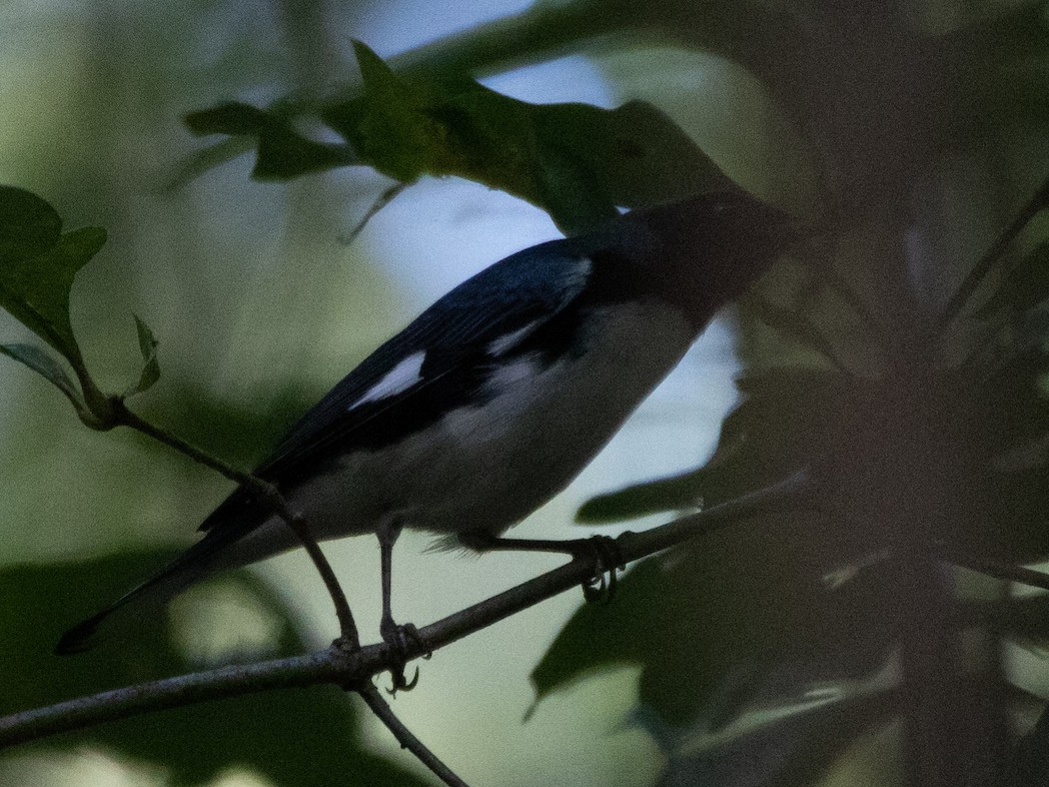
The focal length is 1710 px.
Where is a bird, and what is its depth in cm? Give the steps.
Pixel: (488, 392)
Edge pixels: (56, 651), (783, 212)
Span in the image = √((783 − 56)² + (651 − 212)²) = 849 px
True span ≈ 14.6 cm
Distance from the camera = focal length × true span ÷ span in the image = 1710 × 14.6 ÷ 849 = 29.4 cm
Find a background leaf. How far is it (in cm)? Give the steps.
Pixel: (480, 143)
Edge pixels: (188, 114), (726, 176)
Span in the image = √((726 − 188)² + (176 − 114)²) = 542 px
True span ≈ 8.3 cm
Distance from the camera = focal length × true span ÷ span in the image = 1710 × 8.3 ÷ 542 = 26.2 cm
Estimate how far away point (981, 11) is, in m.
0.205
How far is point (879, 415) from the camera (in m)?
0.187
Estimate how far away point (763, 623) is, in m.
0.207
